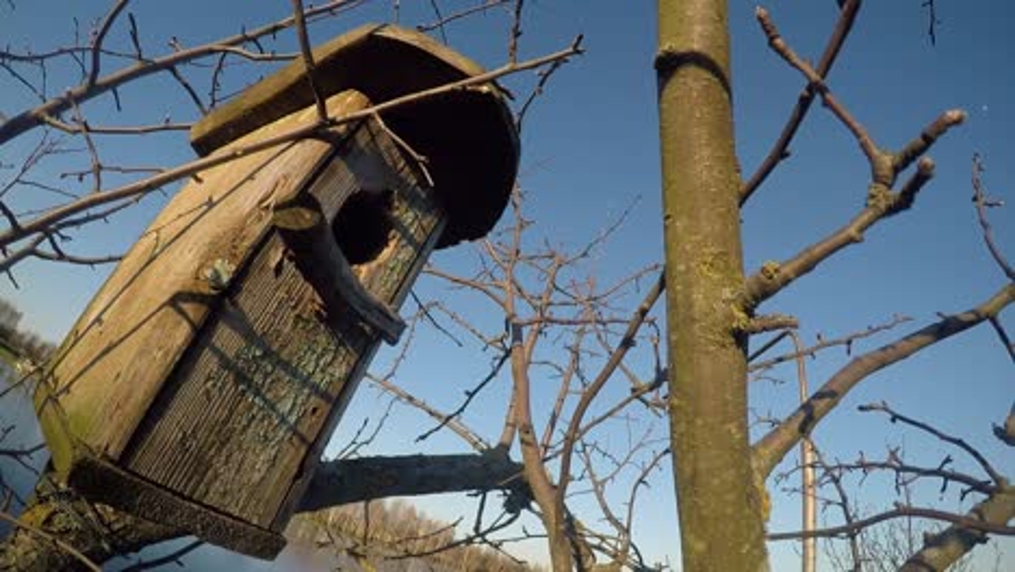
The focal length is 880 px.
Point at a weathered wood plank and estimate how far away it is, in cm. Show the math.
Location: (283, 360)
Edge pixels: (191, 495), (408, 165)
Size in pixels = √((408 − 191)² + (495 − 165)²) = 395 px
Real size ≈ 17.8 cm
Distance from the camera = focal length × real size ÷ size in pixels = 880 × 17.8 ÷ 395 = 39.7 cm
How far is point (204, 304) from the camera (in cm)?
37.4
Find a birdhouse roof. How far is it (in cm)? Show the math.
Location: (426, 124)
Edge pixels: (261, 81), (517, 154)
Size in pixels = √((517 − 261)² + (154 − 81)²) = 266 px
Real size ≈ 14.4 cm
Distance from the camera = focal length × real size ÷ size in pixels = 880 × 14.4 ÷ 266 = 47.6 cm
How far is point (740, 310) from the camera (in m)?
0.239
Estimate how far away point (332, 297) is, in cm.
41.4
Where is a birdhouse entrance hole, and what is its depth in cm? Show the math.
Location: (365, 226)
Edge pixels: (350, 263), (378, 191)
Size in pixels = √((378 − 350)² + (263 − 191)²) = 77 px
Real size ≈ 4.6 cm
Distance from the camera = focal length × real size ÷ size in pixels = 880 × 4.6 ÷ 77 = 52.6 cm
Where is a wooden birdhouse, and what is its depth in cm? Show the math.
Location: (274, 287)
Edge pixels: (109, 503), (452, 53)
Size in pixels = √((452 − 109)² + (503 − 53)²) = 566 px
Real size ≈ 26.0 cm
Distance from the camera = focal length × real size ÷ size in pixels = 880 × 26.0 ÷ 566 = 40.4 cm
